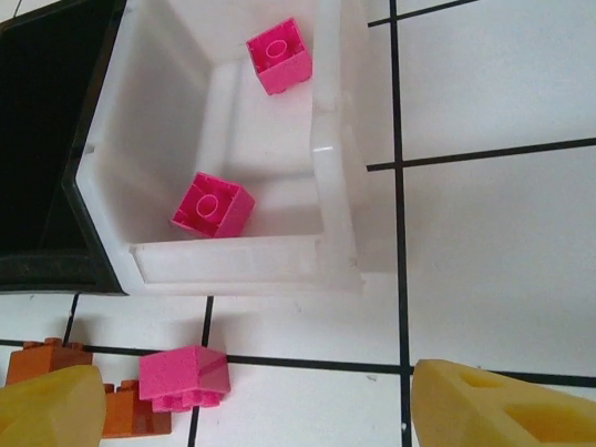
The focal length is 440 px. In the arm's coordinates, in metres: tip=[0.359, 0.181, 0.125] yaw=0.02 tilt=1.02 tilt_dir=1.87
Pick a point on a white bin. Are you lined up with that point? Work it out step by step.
White bin: at (185, 109)
Going straight down, the gripper lands at: (365, 420)
Gap right in the picture ≈ -0.079 m
Gap up in the picture ≈ 0.178 m
Picture right, in the arm's axes = (cos(yaw), sin(yaw)) = (cos(0.02), sin(0.02)) = (1.000, 0.020)
Picture up, in the arm's axes = (-sin(yaw), cos(yaw)) = (-0.020, 1.000)
Move = gap right × picture right + gap up × picture up = -0.079 × (1.000, 0.020) + 0.178 × (-0.020, 1.000) = (-0.083, 0.176) m
Goal = tip + move = (0.359, 0.181) + (-0.083, 0.176) = (0.276, 0.357) m
Distance to move = √((-0.083)² + 0.176²) = 0.195 m
Lined up (within 0.02 m)? 0.195 ≥ 0.02, so no
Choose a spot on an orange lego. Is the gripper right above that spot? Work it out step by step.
Orange lego: at (131, 417)
Going straight down, the gripper lands at: (365, 420)
Gap right in the picture ≈ -0.098 m
Gap up in the picture ≈ 0.004 m
Picture right, in the arm's axes = (cos(yaw), sin(yaw)) = (cos(0.02), sin(0.02)) = (1.000, 0.020)
Picture up, in the arm's axes = (-sin(yaw), cos(yaw)) = (-0.020, 1.000)
Move = gap right × picture right + gap up × picture up = -0.098 × (1.000, 0.020) + 0.004 × (-0.020, 1.000) = (-0.098, 0.002) m
Goal = tip + move = (0.359, 0.181) + (-0.098, 0.002) = (0.261, 0.183) m
Distance to move = √((-0.098)² + 0.002²) = 0.098 m
Lined up (within 0.02 m)? 0.098 ≥ 0.02, so no
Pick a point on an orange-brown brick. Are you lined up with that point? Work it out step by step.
Orange-brown brick: at (38, 358)
Going straight down, the gripper lands at: (365, 420)
Gap right in the picture ≈ -0.162 m
Gap up in the picture ≈ 0.035 m
Picture right, in the arm's axes = (cos(yaw), sin(yaw)) = (cos(0.02), sin(0.02)) = (1.000, 0.020)
Picture up, in the arm's axes = (-sin(yaw), cos(yaw)) = (-0.020, 1.000)
Move = gap right × picture right + gap up × picture up = -0.162 × (1.000, 0.020) + 0.035 × (-0.020, 1.000) = (-0.163, 0.032) m
Goal = tip + move = (0.359, 0.181) + (-0.163, 0.032) = (0.196, 0.213) m
Distance to move = √((-0.163)² + 0.032²) = 0.166 m
Lined up (within 0.02 m)? 0.166 ≥ 0.02, so no
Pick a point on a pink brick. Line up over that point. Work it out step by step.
Pink brick: at (281, 59)
Going straight down, the gripper lands at: (365, 420)
Gap right in the picture ≈ -0.015 m
Gap up in the picture ≈ 0.190 m
Picture right, in the arm's axes = (cos(yaw), sin(yaw)) = (cos(0.02), sin(0.02)) = (1.000, 0.020)
Picture up, in the arm's axes = (-sin(yaw), cos(yaw)) = (-0.020, 1.000)
Move = gap right × picture right + gap up × picture up = -0.015 × (1.000, 0.020) + 0.190 × (-0.020, 1.000) = (-0.019, 0.190) m
Goal = tip + move = (0.359, 0.181) + (-0.019, 0.190) = (0.340, 0.371) m
Distance to move = √((-0.019)² + 0.190²) = 0.191 m
Already lined up (within 0.02 m)? 0.191 ≥ 0.02, so no
